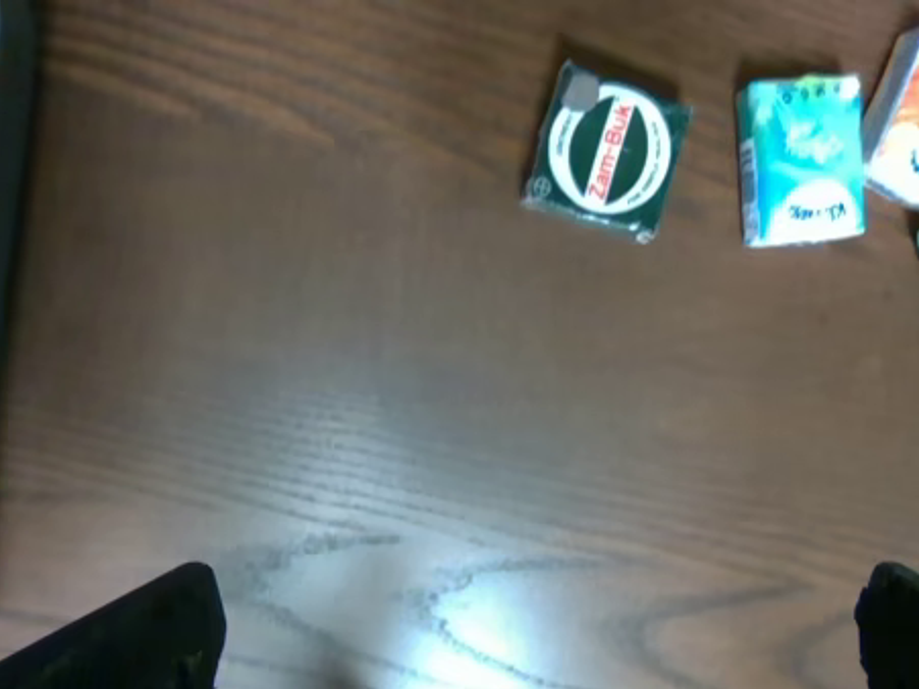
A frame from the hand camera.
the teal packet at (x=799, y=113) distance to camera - 30.0 centimeters
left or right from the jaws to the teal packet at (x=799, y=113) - right
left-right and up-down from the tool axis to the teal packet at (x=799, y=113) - 12.1 centimeters to the right / 4.5 centimeters up
